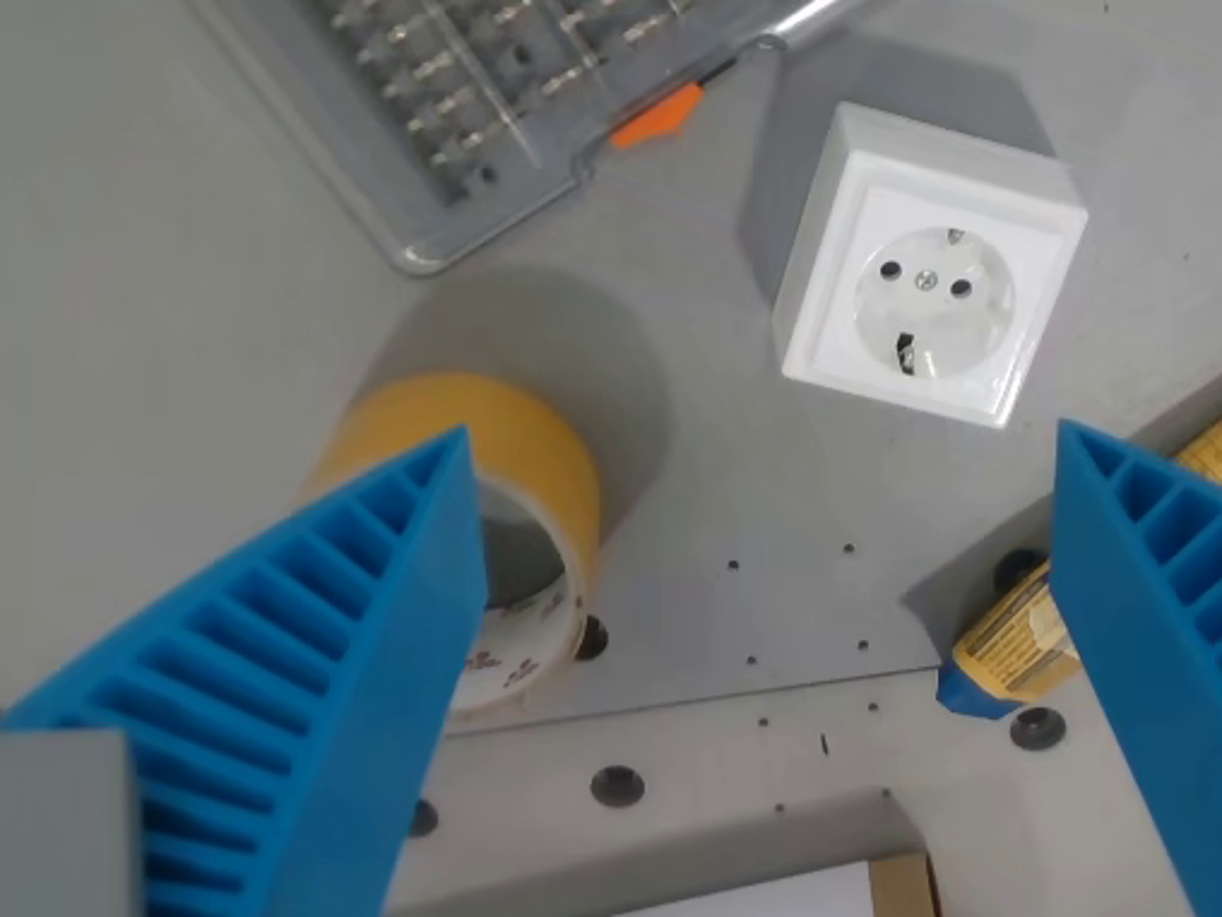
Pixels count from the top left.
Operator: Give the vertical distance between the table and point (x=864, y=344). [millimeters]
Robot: About 49 millimetres
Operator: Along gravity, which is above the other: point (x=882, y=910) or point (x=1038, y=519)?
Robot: Point (x=882, y=910)
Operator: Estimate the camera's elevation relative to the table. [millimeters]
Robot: About 383 millimetres
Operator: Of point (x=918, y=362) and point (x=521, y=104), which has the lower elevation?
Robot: Point (x=521, y=104)
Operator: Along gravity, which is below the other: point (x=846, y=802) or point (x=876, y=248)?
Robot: Point (x=846, y=802)
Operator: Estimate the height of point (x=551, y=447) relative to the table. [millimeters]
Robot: About 18 millimetres
